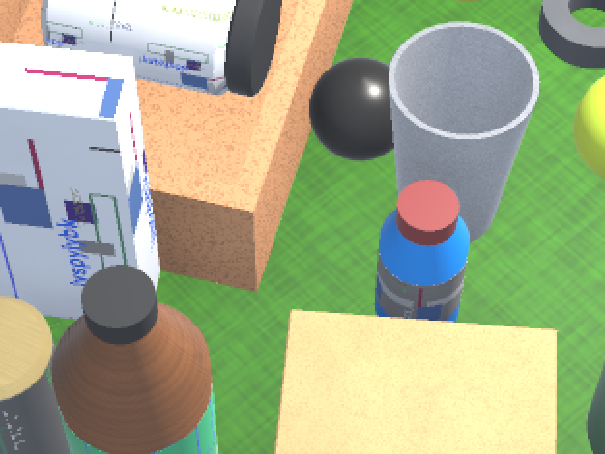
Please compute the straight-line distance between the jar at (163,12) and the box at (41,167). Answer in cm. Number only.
17.1
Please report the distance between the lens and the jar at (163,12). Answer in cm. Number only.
89.4
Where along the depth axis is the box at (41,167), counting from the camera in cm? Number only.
75.4
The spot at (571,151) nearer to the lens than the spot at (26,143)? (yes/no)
no
